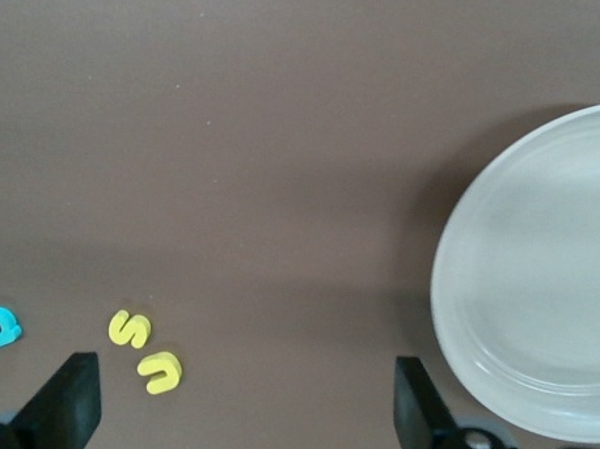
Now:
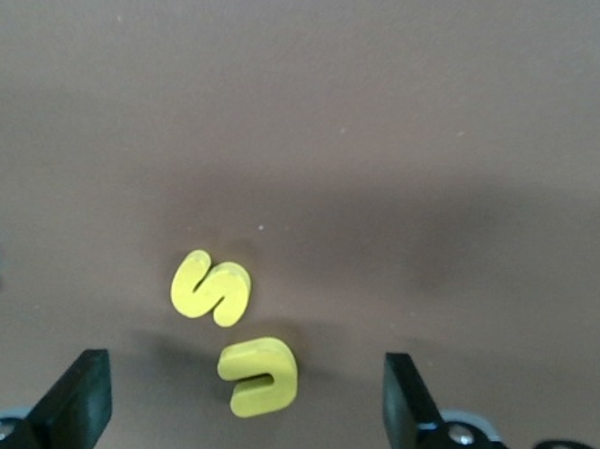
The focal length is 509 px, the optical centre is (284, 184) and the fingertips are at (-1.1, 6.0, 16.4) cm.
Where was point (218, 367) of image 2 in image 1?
[137, 369]
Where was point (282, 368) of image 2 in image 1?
[171, 367]
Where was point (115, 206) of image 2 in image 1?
[78, 291]
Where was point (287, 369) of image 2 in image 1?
[173, 368]
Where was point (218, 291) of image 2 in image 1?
[132, 330]
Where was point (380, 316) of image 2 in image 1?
[220, 336]
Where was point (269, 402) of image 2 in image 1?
[166, 385]
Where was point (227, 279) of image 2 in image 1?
[136, 323]
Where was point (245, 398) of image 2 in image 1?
[153, 384]
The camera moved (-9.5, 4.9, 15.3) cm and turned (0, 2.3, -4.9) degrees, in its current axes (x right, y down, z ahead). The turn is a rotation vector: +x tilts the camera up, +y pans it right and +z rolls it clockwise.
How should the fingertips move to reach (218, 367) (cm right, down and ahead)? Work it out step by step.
Same point in image 1: (137, 369)
Lens distortion: small
Without the rotation = (137, 369) rotated by (0, -2.3, 4.9) degrees = (99, 357)
Shift in x = 99 − 218 = -119 px
Pixels from centre = 99 − 284 = -185 px
Depth = (focal length × move right − pixels from centre × move ahead) / shift = (509 × (-9.5) − (-185) × 15.3) / (-119) = (-4835.5 − (-2830.5)) / (-119) = -2005 / (-119) = 16.8 cm
Right of the camera = (x − centre x) × depth / focal length = (218 − 284) × 16.8 / 509 = -2.2 cm
Down from the camera = (y − centre y) × depth / focal length = (367 − 184) × 16.8 / 509 = 6.0 cm
Offset = (right, down, depth) − fingertips = (-2.2, 6.0, 16.8) − (-1.1, 6.0, 16.4) = (-1.1, 0.0, 0.4) cm
Is that point where the fingertips would close? maybe
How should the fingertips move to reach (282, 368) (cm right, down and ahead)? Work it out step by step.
Same point in image 1: (171, 367)
Lens distortion: small
Without the rotation = (171, 367) rotated by (0, -2.3, 4.9) degrees = (134, 358)
Shift in x = 134 − 282 = -148 px
Pixels from centre = 134 − 284 = -150 px
Depth = (focal length × move right − pixels from centre × move ahead) / shift = (509 × (-9.5) − (-150) × 15.3) / (-148) = (-4835.5 − (-2295)) / (-148) = -2540.5 / (-148) = 17.2 cm
Right of the camera = (x − centre x) × depth / focal length = (282 − 284) × 17.2 / 509 = -0.1 cm
Down from the camera = (y − centre y) × depth / focal length = (368 − 184) × 17.2 / 509 = 6.2 cm
Offset = (right, down, depth) − fingertips = (-0.1, 6.2, 17.2) − (-1.1, 6.0, 16.4) = (1.0, 0.2, 0.8) cm
Is that point where the fingertips would close? maybe
